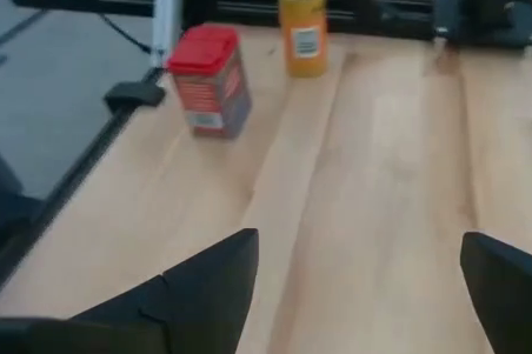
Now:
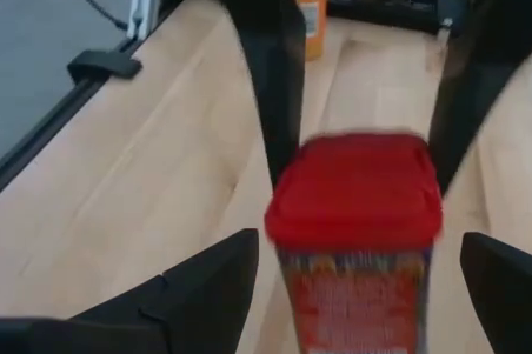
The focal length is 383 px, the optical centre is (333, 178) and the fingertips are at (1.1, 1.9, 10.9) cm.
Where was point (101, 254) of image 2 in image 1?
[141, 262]
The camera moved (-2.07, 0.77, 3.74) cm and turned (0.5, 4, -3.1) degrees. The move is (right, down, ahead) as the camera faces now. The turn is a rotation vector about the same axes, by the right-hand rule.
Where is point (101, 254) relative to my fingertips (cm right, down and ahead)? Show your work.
In image 1: (141, 262)
Lens distortion: small
With the camera's turn undone = (141, 262) rotated by (-0.5, -4, 3.1) degrees = (101, 257)
Shift in y = 257 - 254 = 3 px, too small to triangulate
Depth ≈ 23.3 cm
Right of the camera = (x - centre x) · depth / focal length = (101 - 333) · 23.3 / 383 = -14.1 cm
Down from the camera = (y - centre y) · depth / focal length = (254 - 178) · 23.3 / 383 = 4.6 cm
Offset = (right, down, depth) - fingertips = (-14.1, 4.6, 23.3) - (1.1, 1.9, 10.9) = (-15.2, 2.7, 12.4) cm
Between the fingers? no
